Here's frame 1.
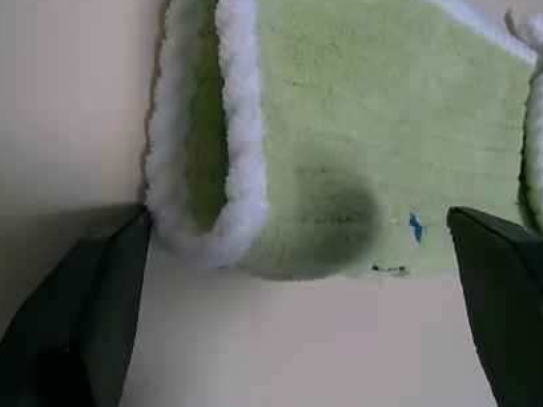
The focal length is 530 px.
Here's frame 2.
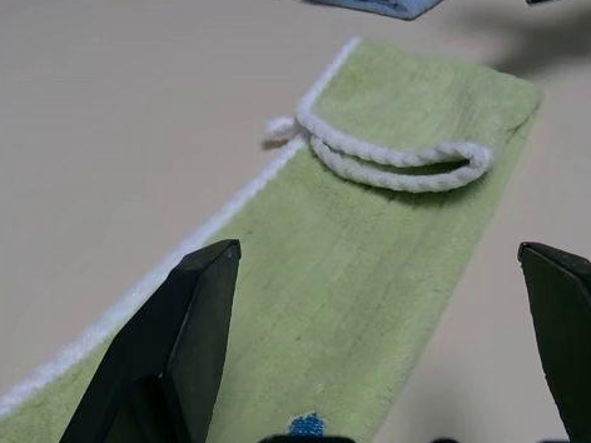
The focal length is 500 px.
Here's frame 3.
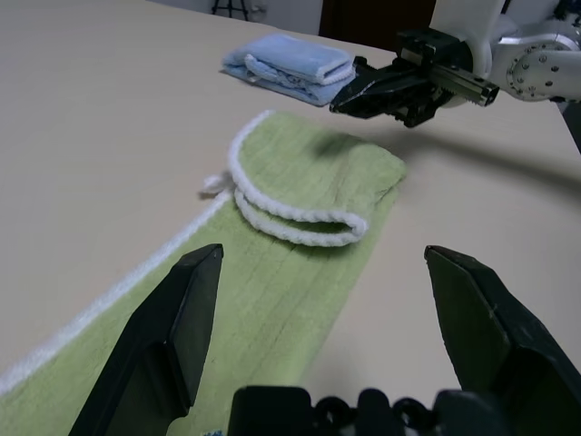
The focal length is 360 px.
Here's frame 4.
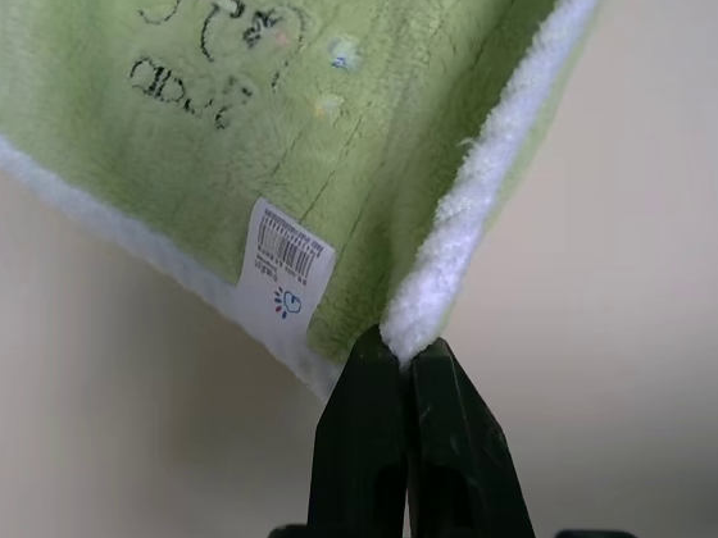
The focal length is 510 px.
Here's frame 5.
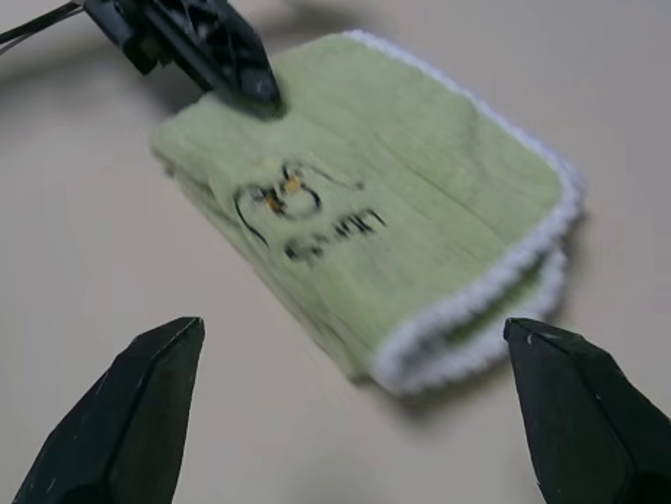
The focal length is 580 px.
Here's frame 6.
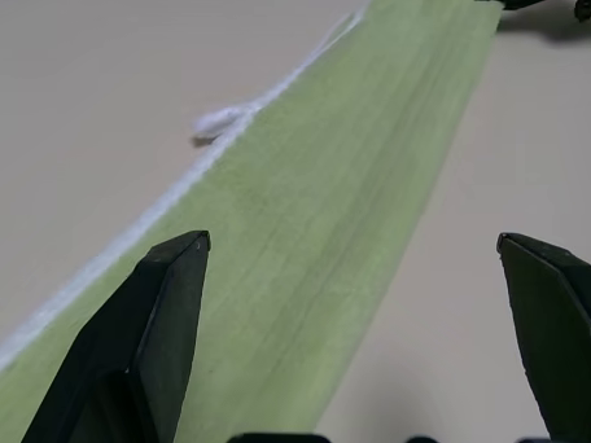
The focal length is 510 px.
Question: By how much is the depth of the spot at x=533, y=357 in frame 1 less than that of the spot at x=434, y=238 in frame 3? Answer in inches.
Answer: 6 inches.

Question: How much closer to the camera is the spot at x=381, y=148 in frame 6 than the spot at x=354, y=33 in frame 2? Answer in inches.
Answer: 4 inches.

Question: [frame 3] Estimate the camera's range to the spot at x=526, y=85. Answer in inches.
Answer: Around 11 inches.

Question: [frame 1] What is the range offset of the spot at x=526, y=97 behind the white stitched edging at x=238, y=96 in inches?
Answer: Around 4 inches.

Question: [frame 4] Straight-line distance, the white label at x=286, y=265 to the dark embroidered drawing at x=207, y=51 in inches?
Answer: Around 3 inches.

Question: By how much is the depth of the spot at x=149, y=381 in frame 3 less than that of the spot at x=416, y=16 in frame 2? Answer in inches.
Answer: 11 inches.

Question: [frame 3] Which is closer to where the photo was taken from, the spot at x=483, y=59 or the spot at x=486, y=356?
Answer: The spot at x=486, y=356.

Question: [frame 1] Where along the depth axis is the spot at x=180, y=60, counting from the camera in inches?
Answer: Around 5 inches.

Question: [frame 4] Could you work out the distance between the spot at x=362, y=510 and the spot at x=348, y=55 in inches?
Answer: Around 5 inches.

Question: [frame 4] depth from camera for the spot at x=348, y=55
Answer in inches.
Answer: Around 6 inches.

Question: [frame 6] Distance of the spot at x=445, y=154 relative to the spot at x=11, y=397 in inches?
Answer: Around 8 inches.

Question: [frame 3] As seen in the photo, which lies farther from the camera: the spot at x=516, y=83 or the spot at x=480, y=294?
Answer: The spot at x=516, y=83.

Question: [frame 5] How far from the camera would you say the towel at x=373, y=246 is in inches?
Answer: Around 10 inches.

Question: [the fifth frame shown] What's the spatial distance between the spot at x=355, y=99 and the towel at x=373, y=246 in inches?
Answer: Around 4 inches.

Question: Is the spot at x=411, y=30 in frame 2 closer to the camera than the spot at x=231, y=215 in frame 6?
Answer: No.

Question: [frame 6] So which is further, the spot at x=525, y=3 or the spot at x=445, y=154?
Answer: The spot at x=525, y=3.

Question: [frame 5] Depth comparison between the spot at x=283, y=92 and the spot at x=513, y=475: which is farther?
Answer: The spot at x=283, y=92.

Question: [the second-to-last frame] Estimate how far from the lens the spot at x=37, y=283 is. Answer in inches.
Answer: Around 10 inches.

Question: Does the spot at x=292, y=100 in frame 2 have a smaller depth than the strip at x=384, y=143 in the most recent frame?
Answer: No.

